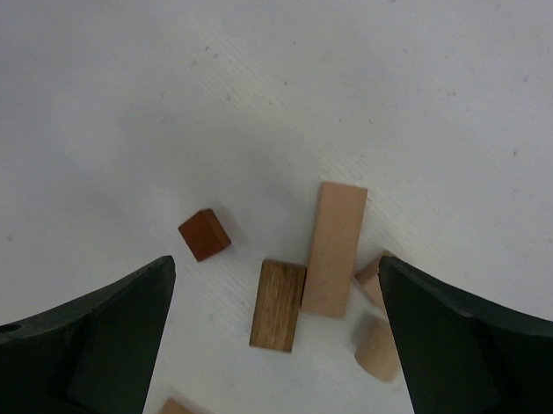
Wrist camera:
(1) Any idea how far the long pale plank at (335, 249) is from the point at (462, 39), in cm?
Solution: Close to 16cm.
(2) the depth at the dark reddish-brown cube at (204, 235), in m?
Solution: Roughly 0.23m from the viewpoint.
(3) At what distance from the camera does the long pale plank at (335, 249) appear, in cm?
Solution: Roughly 23cm from the viewpoint.
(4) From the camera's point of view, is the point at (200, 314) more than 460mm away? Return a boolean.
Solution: false
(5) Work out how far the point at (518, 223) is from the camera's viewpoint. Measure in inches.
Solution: The depth is 9in.
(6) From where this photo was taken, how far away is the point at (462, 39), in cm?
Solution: Approximately 22cm.
